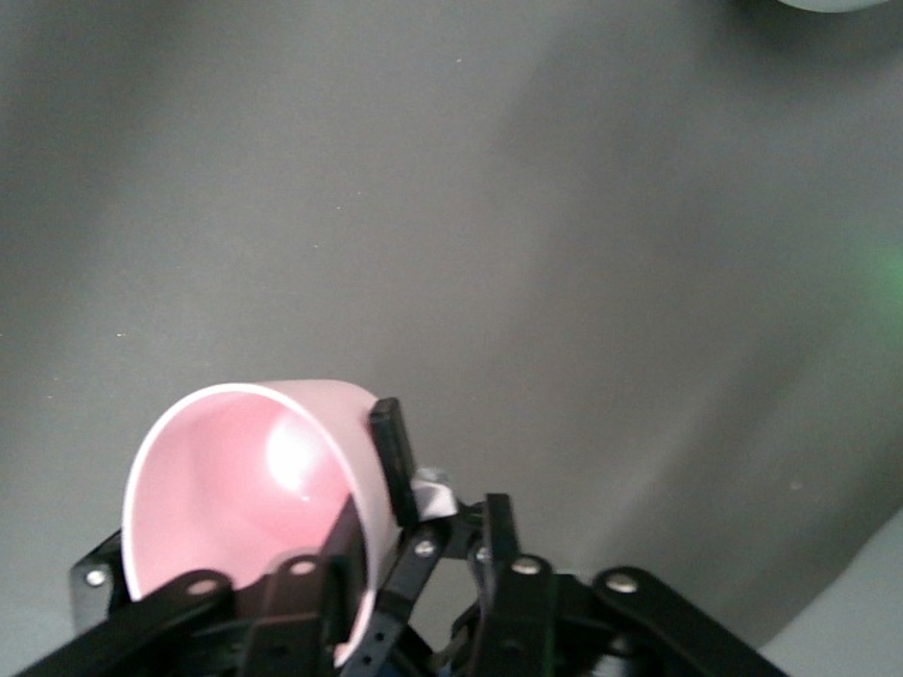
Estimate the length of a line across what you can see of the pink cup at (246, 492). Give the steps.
Physical span ≈ 8.1 cm
Edges: (136, 458), (393, 539)
Apparent span = √((393 - 136)² + (539 - 458)²) = 269 px
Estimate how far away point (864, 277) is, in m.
0.573
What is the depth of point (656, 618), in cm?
9.9
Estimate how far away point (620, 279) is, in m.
0.547
